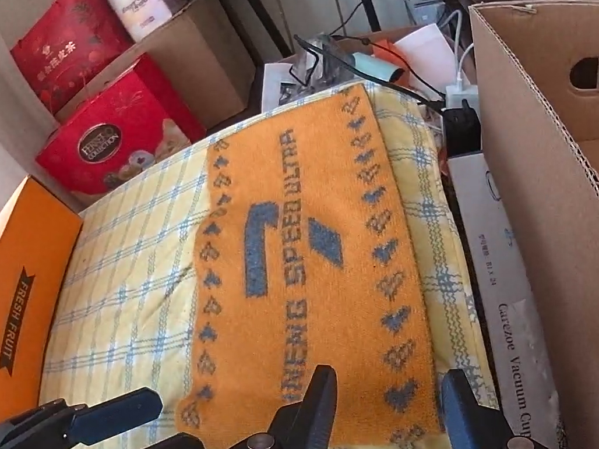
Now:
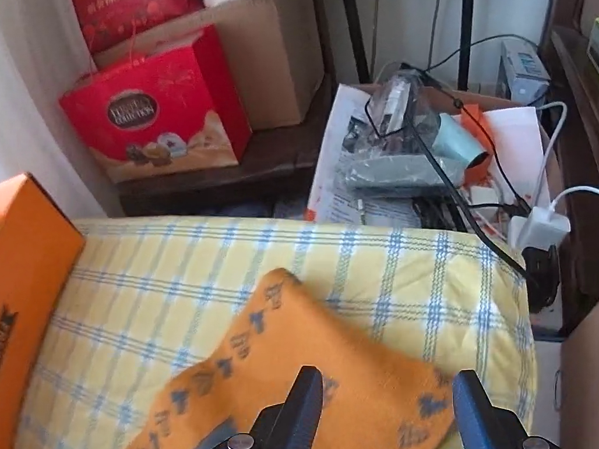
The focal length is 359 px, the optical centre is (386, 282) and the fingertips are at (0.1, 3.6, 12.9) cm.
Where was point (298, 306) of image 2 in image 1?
[239, 163]
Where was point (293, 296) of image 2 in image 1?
[234, 157]
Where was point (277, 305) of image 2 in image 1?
[224, 169]
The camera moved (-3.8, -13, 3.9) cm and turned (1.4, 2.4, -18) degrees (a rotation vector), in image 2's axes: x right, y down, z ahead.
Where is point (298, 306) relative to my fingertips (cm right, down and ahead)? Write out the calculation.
Same point in image 1: (239, 163)
Lens distortion: too large to triangulate
Depth by eye ≈ 18.6 cm
Right of the camera ≈ -4.7 cm
Down from the camera ≈ 1.3 cm
Offset = (right, down, depth) - fingertips = (-4.7, 1.3, 18.6) - (0.1, 3.6, 12.9) = (-4.8, -2.3, 5.7) cm
Between the fingers? no
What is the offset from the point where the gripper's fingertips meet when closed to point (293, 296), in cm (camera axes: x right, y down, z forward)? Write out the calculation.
Same point in image 1: (234, 157)
Lens distortion: too large to triangulate
Depth by eye ≈ 18.8 cm
Right of the camera = (x - centre x) × depth / focal length = (293 - 386) × 18.8 / 359 = -4.9 cm
Down from the camera = (y - centre y) × depth / focal length = (296 - 282) × 18.8 / 359 = 0.7 cm
Offset = (right, down, depth) - fingertips = (-4.9, 0.7, 18.8) - (0.1, 3.6, 12.9) = (-5.0, -2.9, 5.9) cm
Between the fingers? no
